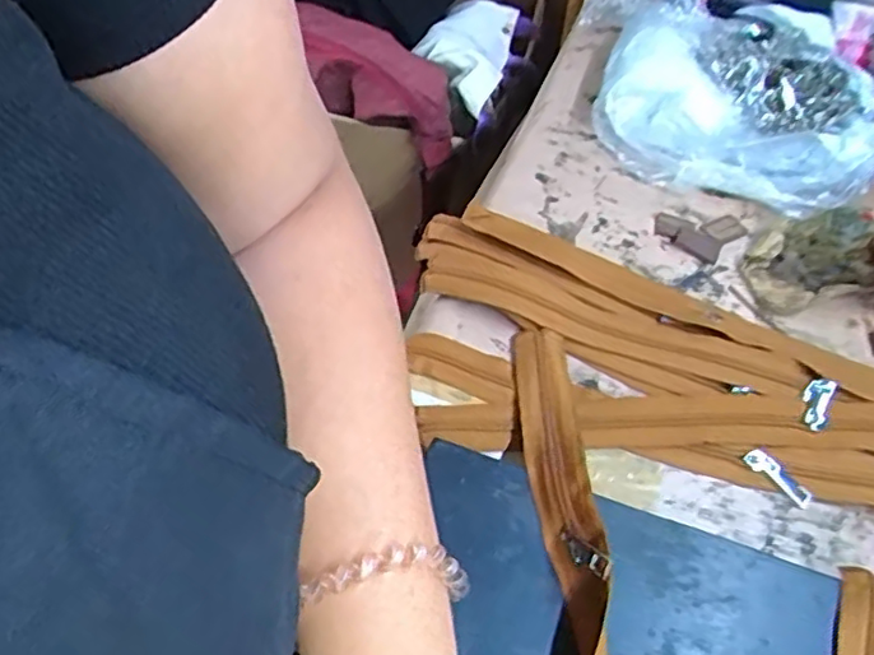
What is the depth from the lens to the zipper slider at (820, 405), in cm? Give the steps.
Edge pixels: (824, 378), (809, 430)
Actual size parallel to the image plane ≈ 3.2 cm
Size in the image = √((824 - 809)² + (430 - 378)²) = 54 px
Focal length ≈ 740 px
Depth = focal length · actual size / size in the image = 740 · 3.2 / 54 = 43.9 cm
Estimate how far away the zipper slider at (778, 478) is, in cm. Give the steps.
Edge pixels: (747, 452), (810, 502)
Actual size parallel to the image plane ≈ 4.5 cm
Size in the image = √((810 - 747)² + (502 - 452)²) = 80 px
Depth = focal length · actual size / size in the image = 740 · 4.5 / 80 = 41.6 cm
